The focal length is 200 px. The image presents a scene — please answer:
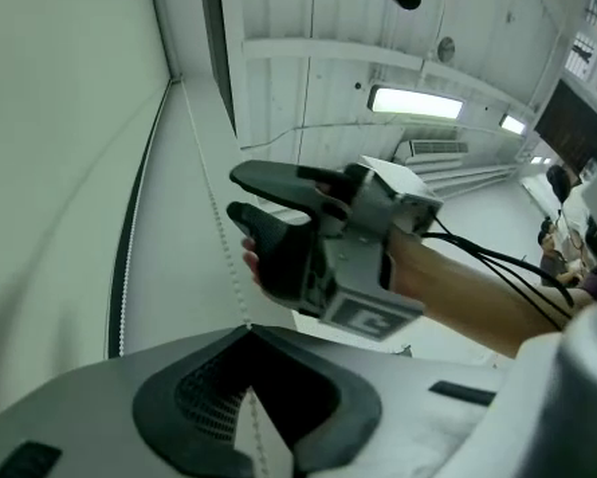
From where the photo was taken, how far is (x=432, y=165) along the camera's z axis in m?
2.471

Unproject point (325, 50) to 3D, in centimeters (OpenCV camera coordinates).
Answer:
(24.0, -121.0, 103.9)

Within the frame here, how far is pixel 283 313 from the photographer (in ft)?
0.819

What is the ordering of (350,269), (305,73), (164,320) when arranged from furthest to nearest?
(305,73) → (164,320) → (350,269)

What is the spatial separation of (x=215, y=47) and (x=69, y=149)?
1.358 m

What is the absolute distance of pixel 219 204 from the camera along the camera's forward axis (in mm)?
328

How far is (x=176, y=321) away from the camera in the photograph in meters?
0.217

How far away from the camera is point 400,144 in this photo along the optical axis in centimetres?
226.5

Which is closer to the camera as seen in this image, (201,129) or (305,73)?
(201,129)

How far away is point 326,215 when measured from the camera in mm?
177

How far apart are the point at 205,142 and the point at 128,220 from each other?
27.5 cm

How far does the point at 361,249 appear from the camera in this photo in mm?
143

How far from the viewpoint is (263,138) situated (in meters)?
1.638

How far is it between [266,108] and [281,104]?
0.126 metres

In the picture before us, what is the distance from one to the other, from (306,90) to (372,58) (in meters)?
0.564

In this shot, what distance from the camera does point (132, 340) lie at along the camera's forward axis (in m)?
0.187

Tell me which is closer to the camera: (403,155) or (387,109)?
(387,109)

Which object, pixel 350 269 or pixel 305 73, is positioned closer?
pixel 350 269

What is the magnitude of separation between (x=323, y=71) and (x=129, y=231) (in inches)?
69.51

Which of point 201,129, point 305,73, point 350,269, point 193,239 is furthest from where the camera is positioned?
point 305,73

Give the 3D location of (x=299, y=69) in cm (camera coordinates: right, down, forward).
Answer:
(7.1, -126.7, 125.8)

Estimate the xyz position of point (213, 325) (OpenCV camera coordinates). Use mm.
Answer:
(-101, 110, 226)

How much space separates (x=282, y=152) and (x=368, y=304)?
6.320 ft
